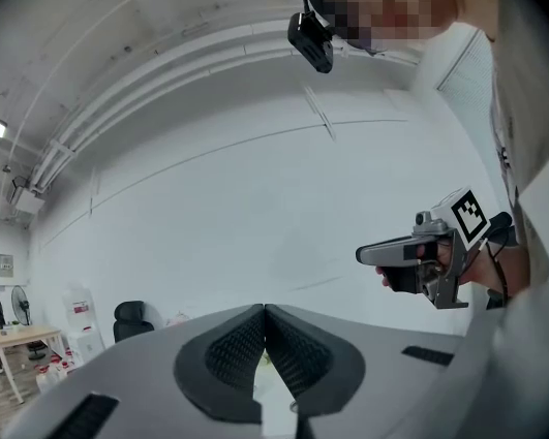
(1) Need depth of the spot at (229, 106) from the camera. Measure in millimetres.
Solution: around 1160 mm
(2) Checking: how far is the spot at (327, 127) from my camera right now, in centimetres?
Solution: around 104.6 cm
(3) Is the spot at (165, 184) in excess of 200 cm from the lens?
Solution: no
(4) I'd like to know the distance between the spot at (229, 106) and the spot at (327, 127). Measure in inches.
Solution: around 32.8 in
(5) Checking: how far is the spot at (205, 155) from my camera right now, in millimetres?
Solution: around 1058 mm
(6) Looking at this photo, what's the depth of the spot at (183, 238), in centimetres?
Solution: around 94.7 cm
